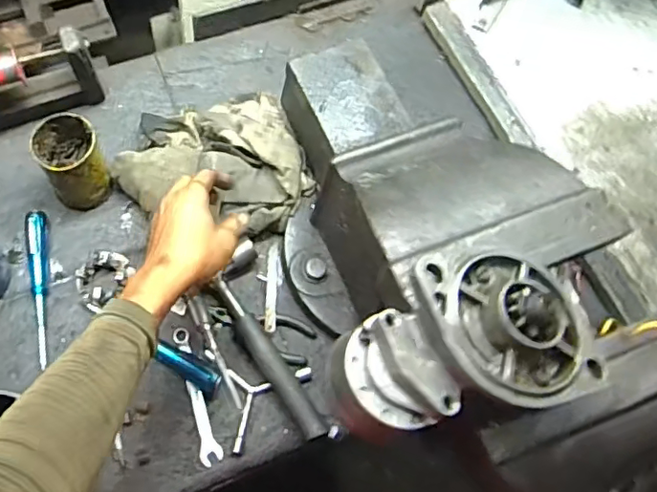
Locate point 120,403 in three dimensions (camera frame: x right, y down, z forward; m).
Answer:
(-0.167, 0.125, 0.436)

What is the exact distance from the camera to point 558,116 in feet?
2.828

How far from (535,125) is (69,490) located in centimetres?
74.2

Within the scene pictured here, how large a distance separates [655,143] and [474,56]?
10.71 inches

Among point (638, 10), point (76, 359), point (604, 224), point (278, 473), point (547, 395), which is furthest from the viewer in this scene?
point (278, 473)

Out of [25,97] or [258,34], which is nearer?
[25,97]

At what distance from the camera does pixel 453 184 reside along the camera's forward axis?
1.709ft

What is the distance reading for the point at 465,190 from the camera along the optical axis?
515mm

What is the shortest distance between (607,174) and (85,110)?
719mm

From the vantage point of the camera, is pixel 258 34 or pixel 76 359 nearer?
pixel 76 359

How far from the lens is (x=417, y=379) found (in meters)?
0.373

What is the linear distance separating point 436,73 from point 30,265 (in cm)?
65.5

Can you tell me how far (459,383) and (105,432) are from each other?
26.1 centimetres

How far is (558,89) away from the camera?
2.880 ft

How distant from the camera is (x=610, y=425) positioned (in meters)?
0.456

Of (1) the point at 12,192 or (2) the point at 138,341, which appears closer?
(2) the point at 138,341

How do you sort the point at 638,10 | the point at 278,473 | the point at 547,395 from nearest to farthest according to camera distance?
the point at 547,395 → the point at 638,10 → the point at 278,473

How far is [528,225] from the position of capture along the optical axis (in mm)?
491

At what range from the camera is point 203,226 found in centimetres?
51.4

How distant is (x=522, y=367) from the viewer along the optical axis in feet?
1.255

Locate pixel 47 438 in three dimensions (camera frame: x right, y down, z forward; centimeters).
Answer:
(-20.3, 13.8, 38.8)

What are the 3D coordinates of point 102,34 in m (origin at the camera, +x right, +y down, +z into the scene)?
(-0.406, -0.379, 0.954)

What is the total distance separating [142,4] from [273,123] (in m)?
0.782
